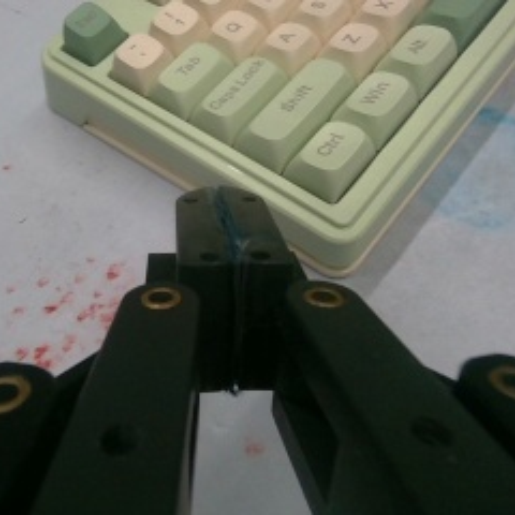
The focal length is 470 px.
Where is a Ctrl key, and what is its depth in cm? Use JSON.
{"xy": [325, 168], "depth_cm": 12.9}
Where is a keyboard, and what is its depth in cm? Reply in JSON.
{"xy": [299, 101], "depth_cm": 14.1}
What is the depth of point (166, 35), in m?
0.163
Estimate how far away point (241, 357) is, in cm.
9.0
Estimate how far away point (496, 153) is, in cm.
15.3
